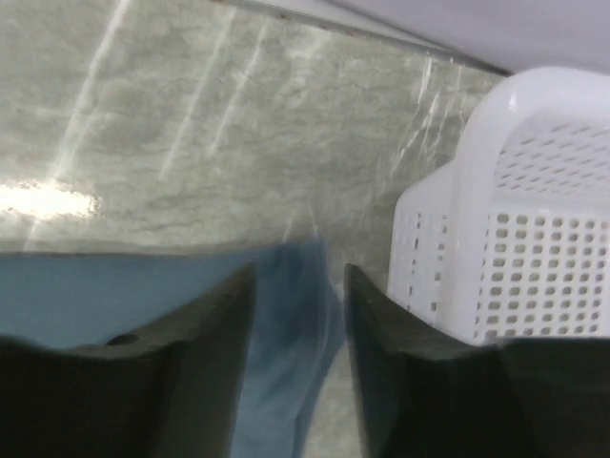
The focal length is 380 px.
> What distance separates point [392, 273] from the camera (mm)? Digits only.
217
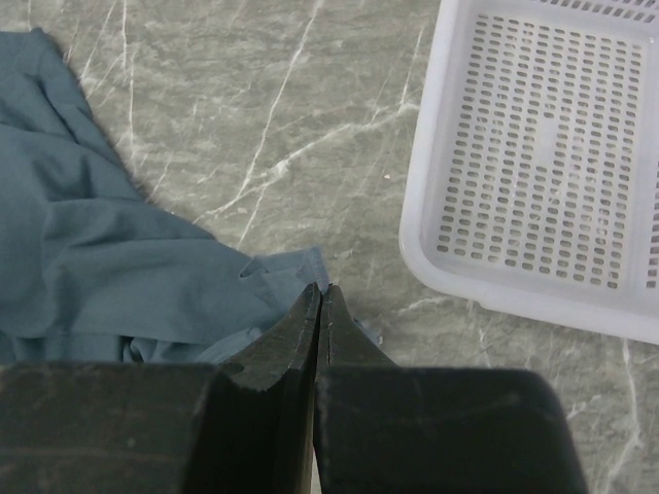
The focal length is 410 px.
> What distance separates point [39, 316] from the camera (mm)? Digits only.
326
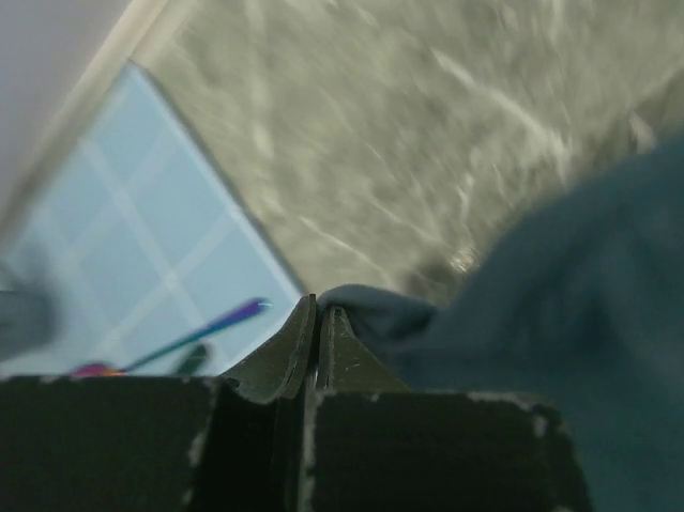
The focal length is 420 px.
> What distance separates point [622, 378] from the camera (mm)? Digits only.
198
